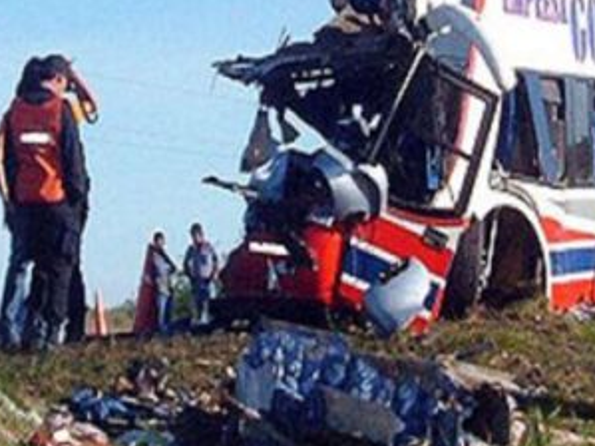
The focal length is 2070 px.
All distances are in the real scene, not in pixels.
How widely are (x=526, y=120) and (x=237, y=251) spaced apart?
4.25 meters

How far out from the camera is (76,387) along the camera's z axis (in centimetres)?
1073

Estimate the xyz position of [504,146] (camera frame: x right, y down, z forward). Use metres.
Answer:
(1.74, -0.65, 17.41)

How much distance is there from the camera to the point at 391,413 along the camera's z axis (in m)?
9.30

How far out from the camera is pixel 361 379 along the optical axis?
9.79 m

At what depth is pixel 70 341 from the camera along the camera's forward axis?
1278 centimetres

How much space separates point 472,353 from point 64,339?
102 inches

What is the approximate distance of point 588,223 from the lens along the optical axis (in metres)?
18.7

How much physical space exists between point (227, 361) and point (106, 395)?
1.30 m

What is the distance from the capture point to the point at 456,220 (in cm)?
1514

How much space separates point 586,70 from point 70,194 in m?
7.80

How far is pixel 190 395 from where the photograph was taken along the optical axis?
10.9 metres

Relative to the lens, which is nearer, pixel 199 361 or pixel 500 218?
pixel 199 361

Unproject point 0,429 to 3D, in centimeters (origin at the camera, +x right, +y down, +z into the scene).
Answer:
(-131, 92, 930)

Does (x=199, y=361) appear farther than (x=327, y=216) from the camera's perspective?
No

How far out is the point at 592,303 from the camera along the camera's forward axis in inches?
721

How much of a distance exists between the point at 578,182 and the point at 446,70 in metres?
3.71

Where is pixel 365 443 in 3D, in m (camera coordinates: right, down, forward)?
(0.30, 0.97, 9.14)

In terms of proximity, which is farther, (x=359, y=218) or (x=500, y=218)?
(x=500, y=218)

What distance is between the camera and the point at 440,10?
1593 cm

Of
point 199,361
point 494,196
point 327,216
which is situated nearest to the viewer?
point 199,361

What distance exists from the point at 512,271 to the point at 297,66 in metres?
2.82

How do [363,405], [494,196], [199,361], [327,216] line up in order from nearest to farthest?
[363,405]
[199,361]
[327,216]
[494,196]
